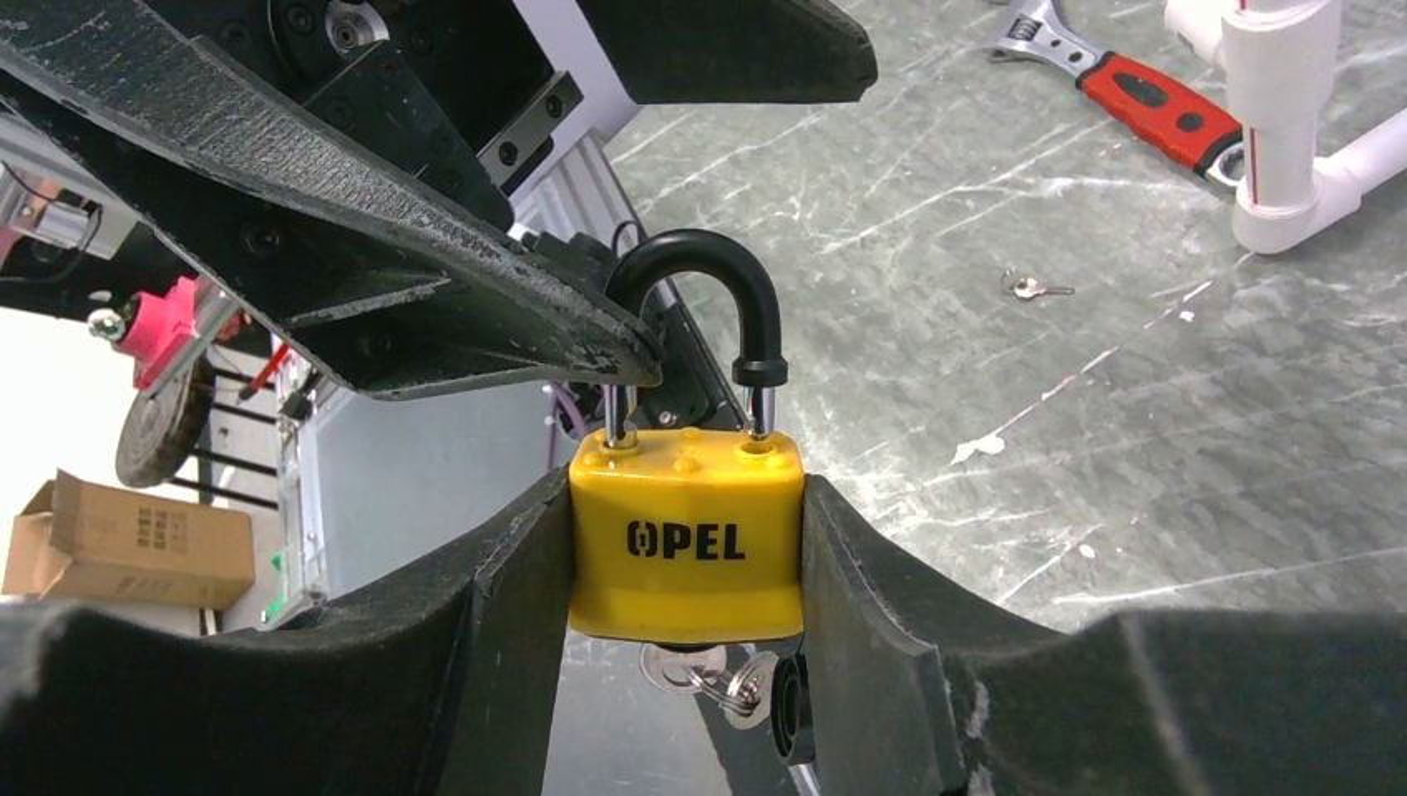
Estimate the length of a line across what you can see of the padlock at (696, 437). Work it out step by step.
Physical size: about 3.8 cm
Edges: (586, 437), (788, 437)
Size in the image = 788 - 586 = 202 px
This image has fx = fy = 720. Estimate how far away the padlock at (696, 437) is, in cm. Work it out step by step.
Distance = focal length * physical size / size in the image = 720 * 3.8 / 202 = 13.5 cm
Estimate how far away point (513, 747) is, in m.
0.097
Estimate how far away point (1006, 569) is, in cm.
40.5
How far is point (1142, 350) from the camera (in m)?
0.404
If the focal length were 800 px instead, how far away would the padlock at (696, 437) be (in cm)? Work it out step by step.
Distance = focal length * physical size / size in the image = 800 * 3.8 / 202 = 15.0 cm
